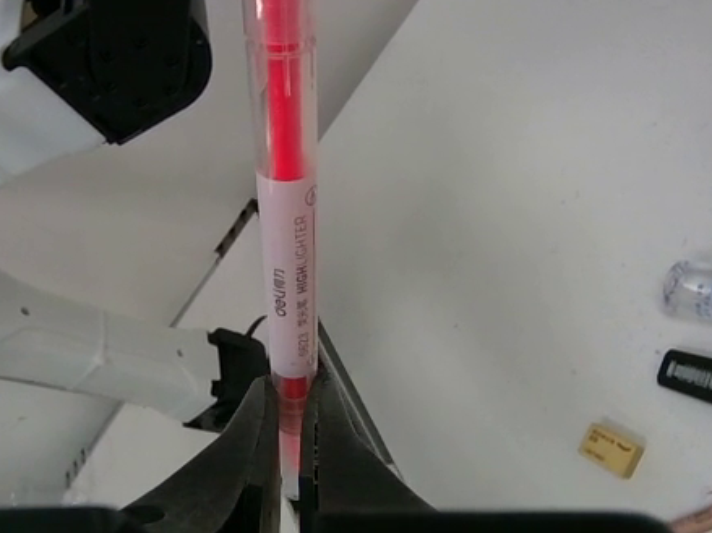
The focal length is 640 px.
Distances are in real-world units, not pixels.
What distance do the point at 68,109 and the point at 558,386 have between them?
1.165 ft

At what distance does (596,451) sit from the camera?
40.6 cm

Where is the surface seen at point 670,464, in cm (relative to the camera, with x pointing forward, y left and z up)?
(38.3, -18.8, -11.8)

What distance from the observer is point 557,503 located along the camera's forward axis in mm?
425

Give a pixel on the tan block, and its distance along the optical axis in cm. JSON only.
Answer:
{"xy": [615, 449], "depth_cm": 39.8}

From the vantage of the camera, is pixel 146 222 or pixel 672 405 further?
pixel 146 222

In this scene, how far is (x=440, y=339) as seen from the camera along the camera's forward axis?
1.777 ft

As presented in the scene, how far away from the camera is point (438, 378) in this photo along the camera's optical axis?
0.531m

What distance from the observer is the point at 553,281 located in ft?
1.572

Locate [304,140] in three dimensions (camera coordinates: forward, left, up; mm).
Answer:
(99, 8, 19)

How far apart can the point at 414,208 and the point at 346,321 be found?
12.9 centimetres

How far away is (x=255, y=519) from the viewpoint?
0.069 m

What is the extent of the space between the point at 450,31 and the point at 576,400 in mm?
388

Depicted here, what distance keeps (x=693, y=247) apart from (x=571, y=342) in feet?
0.323

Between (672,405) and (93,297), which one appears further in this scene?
(93,297)

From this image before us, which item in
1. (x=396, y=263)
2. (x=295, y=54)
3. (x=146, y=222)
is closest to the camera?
(x=295, y=54)

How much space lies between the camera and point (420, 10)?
693 mm

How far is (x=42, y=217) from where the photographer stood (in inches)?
28.73
